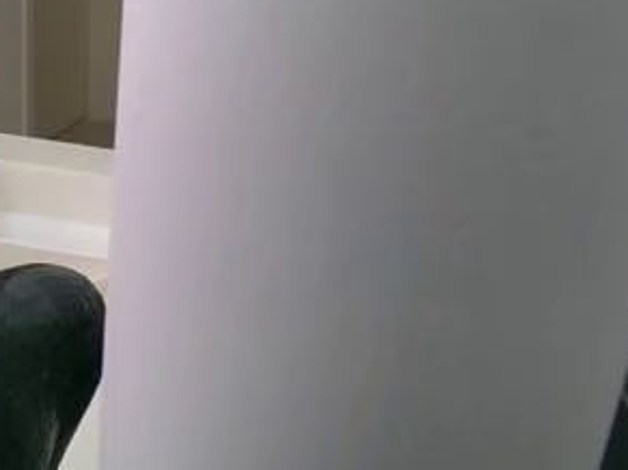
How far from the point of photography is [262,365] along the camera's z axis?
0.207 ft

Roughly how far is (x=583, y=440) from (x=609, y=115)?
28 mm

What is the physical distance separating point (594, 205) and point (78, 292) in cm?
5.2

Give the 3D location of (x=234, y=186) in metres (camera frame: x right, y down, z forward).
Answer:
(-0.006, -0.003, 0.061)

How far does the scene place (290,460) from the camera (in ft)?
0.213

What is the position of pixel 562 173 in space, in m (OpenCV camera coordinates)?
(0.017, -0.004, 0.061)

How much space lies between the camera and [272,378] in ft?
0.207

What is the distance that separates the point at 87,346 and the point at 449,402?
0.127ft

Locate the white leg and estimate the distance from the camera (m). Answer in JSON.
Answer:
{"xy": [411, 188], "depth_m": 0.059}

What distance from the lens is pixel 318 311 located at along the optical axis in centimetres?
6.1

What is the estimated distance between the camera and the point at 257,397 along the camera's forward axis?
2.52 inches

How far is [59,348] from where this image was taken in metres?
0.081

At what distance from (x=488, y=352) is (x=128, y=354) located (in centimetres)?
2.8

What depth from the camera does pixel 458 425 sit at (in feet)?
0.210

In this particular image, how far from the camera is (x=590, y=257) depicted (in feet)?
0.215
